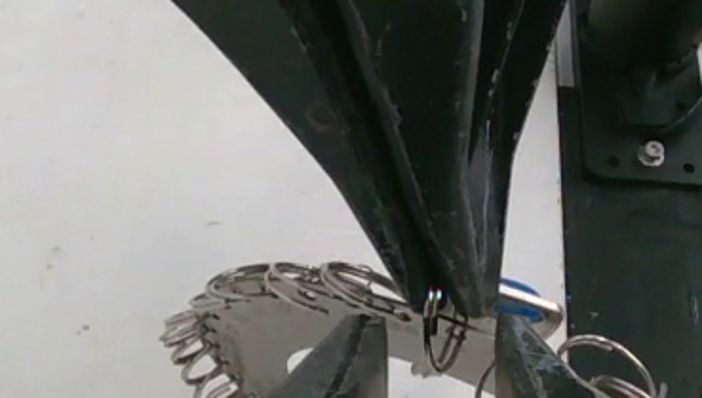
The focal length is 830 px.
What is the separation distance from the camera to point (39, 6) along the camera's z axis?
1.531 ft

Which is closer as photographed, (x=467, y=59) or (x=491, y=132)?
(x=467, y=59)

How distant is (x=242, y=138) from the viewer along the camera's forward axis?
0.425m

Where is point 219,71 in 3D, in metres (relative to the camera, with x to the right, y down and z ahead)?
(-0.067, -0.066, 0.446)

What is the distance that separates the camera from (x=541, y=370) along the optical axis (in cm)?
11.0

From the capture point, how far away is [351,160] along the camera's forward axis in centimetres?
12.0

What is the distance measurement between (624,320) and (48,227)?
0.271 m

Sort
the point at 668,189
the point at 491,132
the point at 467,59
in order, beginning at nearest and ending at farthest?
the point at 467,59 → the point at 491,132 → the point at 668,189

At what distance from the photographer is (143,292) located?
38.2 cm

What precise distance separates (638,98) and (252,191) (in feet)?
0.674

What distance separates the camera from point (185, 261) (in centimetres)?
38.9

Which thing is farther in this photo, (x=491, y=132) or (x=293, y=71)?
(x=491, y=132)

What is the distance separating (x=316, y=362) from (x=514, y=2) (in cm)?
6.0

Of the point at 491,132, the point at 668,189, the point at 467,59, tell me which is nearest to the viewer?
the point at 467,59

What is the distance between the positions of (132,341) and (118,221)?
0.201ft

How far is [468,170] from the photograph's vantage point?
12.5 centimetres

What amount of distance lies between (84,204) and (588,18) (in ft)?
0.899

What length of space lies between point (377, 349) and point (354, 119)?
0.036 meters

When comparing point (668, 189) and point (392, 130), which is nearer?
point (392, 130)

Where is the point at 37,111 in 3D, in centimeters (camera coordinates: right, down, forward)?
(-15.4, -4.3, 43.2)

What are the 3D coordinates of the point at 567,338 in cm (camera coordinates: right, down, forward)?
(9.9, 6.3, 36.5)

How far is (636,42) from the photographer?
1.366ft

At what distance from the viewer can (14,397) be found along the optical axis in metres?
0.358
